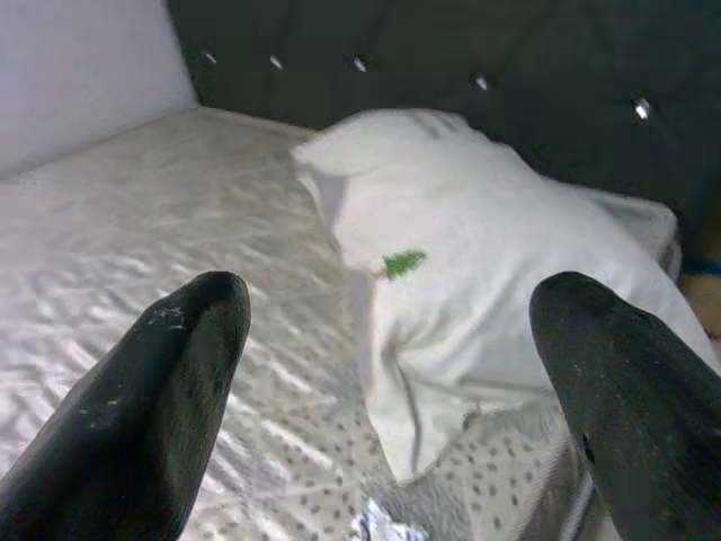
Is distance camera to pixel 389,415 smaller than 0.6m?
yes
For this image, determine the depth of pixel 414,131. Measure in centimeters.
approximately 67.2cm
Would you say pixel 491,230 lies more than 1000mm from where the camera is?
no
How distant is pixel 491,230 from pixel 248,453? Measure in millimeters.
approximately 337mm
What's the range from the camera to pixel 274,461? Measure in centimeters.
approximately 44.8cm
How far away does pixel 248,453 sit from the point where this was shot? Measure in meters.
approximately 0.456m
